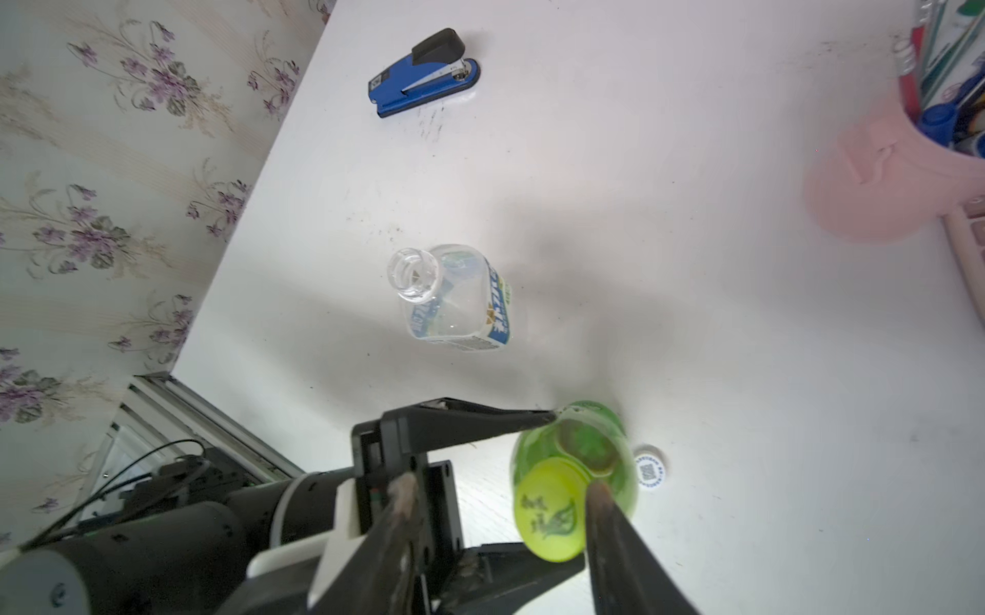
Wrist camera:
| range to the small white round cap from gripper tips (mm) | 272 |
